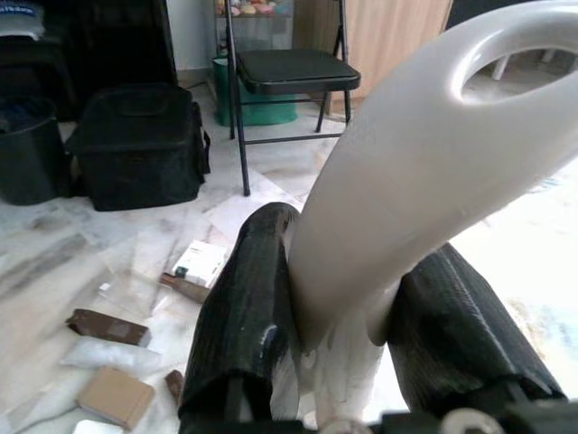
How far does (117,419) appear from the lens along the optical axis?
72.0cm

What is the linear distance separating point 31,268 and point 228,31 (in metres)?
0.94

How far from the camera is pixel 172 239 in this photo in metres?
1.14

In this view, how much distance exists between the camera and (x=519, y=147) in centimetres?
7.0

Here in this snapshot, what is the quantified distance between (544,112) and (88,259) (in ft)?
3.85

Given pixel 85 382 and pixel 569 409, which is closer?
pixel 569 409

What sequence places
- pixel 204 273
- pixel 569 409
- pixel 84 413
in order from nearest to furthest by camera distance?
pixel 569 409, pixel 84 413, pixel 204 273

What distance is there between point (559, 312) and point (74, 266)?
4.483 ft

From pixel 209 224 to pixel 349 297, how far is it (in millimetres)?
1168

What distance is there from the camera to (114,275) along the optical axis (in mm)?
1012

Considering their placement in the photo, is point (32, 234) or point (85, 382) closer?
point (85, 382)

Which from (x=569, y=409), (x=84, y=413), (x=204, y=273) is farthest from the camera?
(x=204, y=273)

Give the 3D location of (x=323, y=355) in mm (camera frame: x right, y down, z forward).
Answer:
(7, 28, 71)

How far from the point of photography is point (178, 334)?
2.917 ft

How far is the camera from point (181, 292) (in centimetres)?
97.5

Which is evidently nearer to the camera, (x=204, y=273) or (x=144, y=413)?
(x=144, y=413)

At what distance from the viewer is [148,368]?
2.694 feet

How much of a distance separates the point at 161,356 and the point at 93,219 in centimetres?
57.3

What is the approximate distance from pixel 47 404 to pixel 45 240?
51.5 cm

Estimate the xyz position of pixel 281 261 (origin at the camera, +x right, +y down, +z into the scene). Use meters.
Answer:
(-0.001, 0.009, 0.066)

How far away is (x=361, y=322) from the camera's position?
6.6cm

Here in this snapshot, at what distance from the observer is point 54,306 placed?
0.93 metres

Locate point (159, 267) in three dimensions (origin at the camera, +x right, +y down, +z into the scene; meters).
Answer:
(-0.367, 0.154, 1.044)
